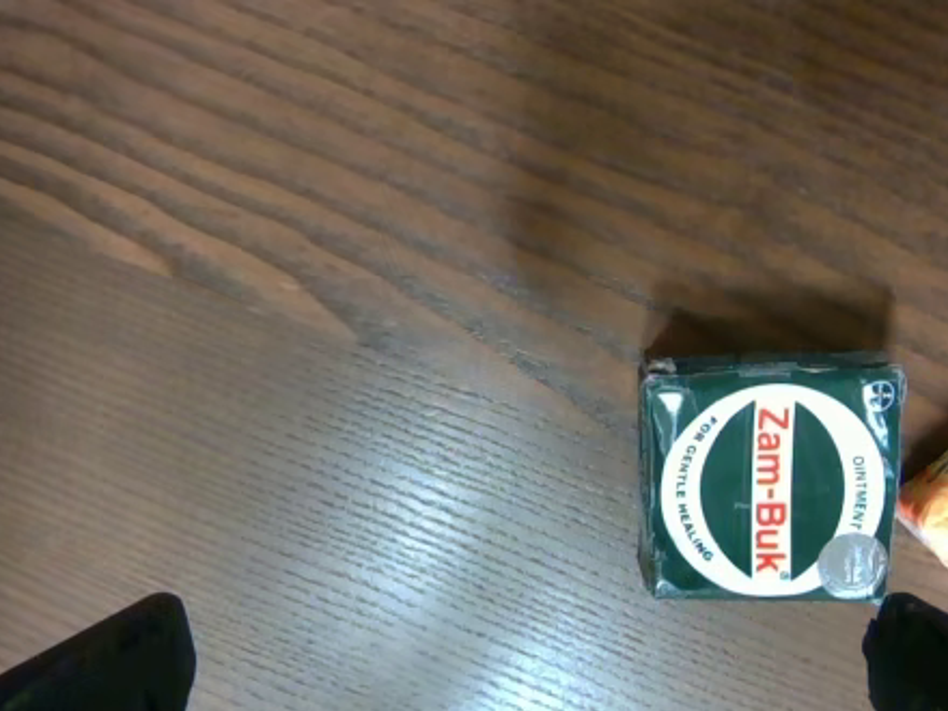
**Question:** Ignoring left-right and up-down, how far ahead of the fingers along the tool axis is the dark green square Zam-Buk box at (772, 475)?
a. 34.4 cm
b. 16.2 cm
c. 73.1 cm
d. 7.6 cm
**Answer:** d

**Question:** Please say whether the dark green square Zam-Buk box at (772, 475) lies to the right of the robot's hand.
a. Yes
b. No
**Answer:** a

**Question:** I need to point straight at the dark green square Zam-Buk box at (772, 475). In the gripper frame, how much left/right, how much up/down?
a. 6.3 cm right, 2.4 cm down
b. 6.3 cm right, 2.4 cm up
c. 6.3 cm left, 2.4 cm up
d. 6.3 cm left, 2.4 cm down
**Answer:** a

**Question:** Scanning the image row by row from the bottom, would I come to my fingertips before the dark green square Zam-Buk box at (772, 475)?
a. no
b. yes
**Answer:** b

